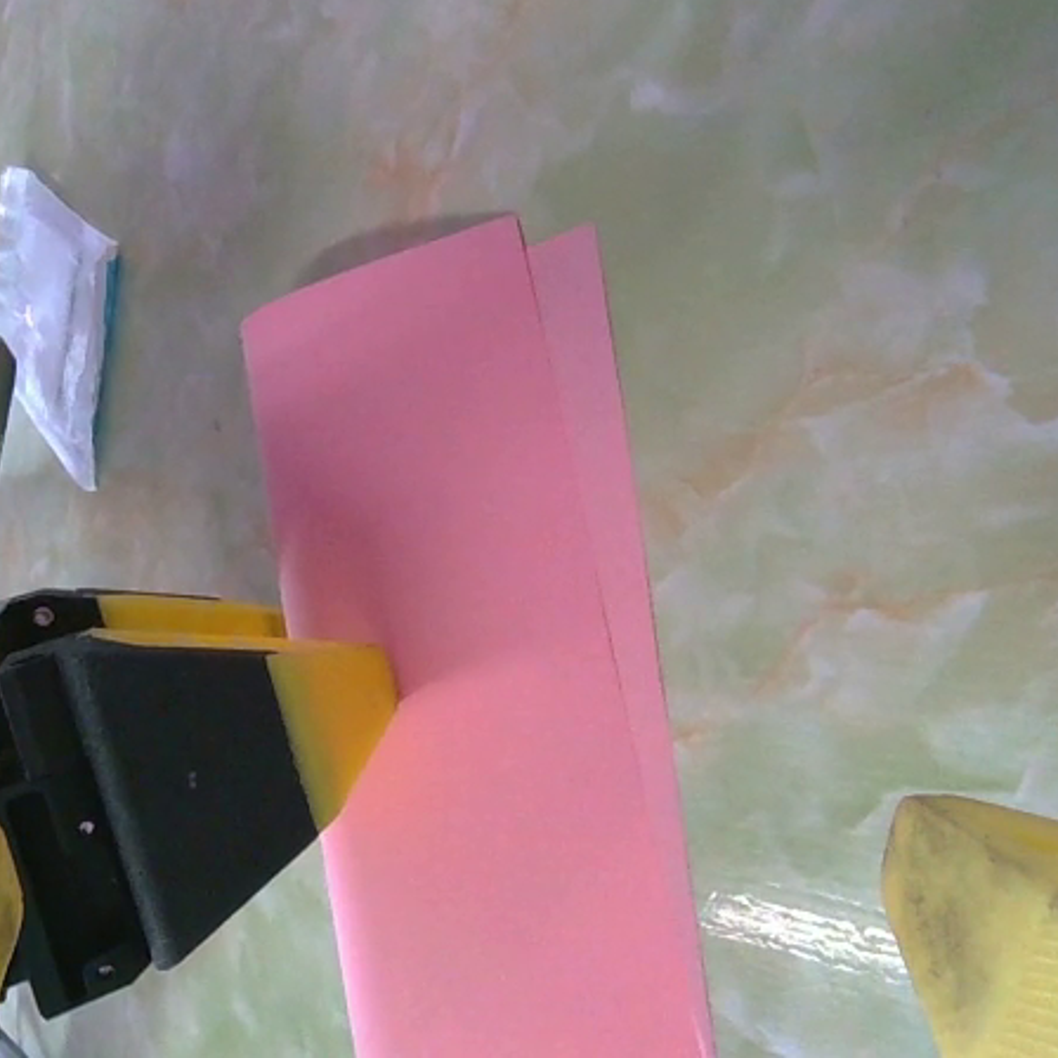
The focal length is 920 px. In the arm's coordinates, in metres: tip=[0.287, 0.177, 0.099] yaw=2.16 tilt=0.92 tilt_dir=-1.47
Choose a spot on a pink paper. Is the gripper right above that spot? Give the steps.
Pink paper: pixel (513, 917)
Spot straight below the gripper: (847, 692)
Offset right in the picture ≈ -0.072 m
Offset up in the picture ≈ -0.063 m
Picture right, in the arm's axes = (cos(yaw), sin(yaw)) = (cos(2.16), sin(2.16)) = (-0.556, 0.831)
Picture up, in the arm's axes = (-sin(yaw), cos(yaw)) = (-0.831, -0.556)
Move = offset right · picture right + offset up · picture up = -0.072 · (-0.556, 0.831) + (-0.063) · (-0.831, -0.556) = (0.092, -0.025) m
New position = tip + move = (0.287, 0.177) + (0.092, -0.025) = (0.379, 0.152) m
Distance to move = √(0.092² + (-0.025)²) = 0.095 m
Lined up (within 0.02 m)? 0.095 ≥ 0.02, so no
